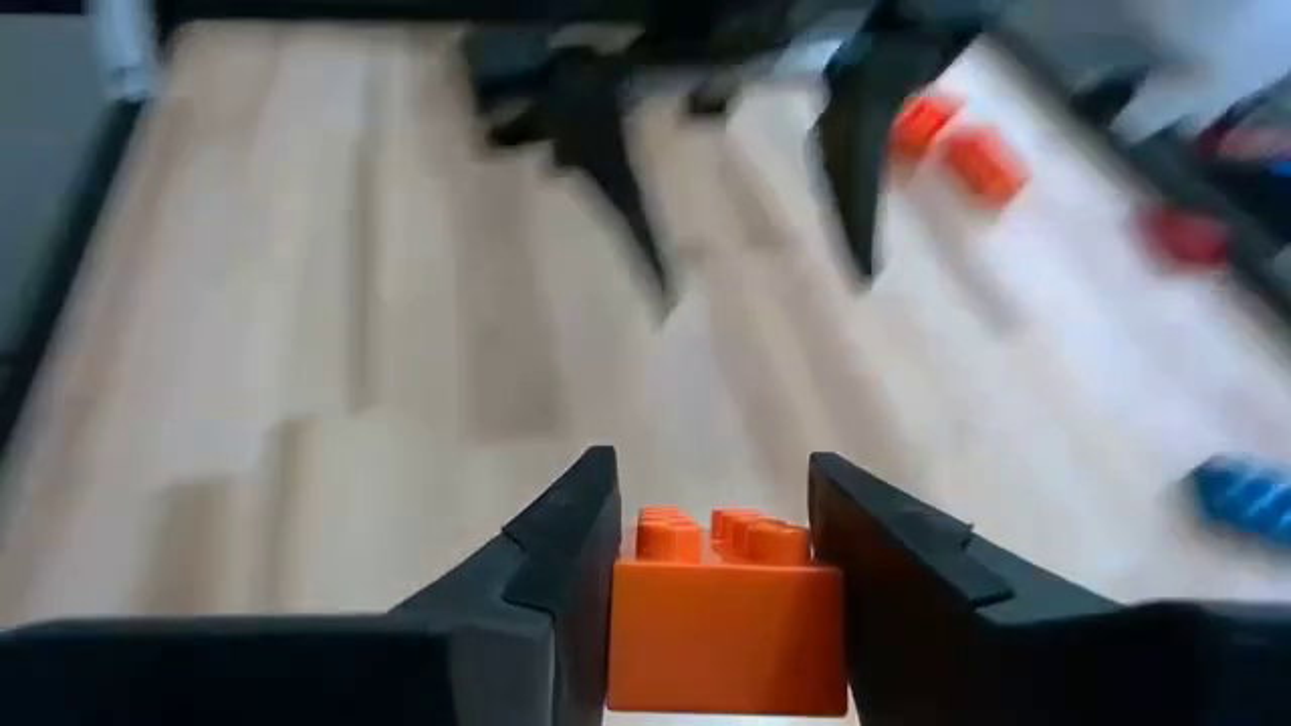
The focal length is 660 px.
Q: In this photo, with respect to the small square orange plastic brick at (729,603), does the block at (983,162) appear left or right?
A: right
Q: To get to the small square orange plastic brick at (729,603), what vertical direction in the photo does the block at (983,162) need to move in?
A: down
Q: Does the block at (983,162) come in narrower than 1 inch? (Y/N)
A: N
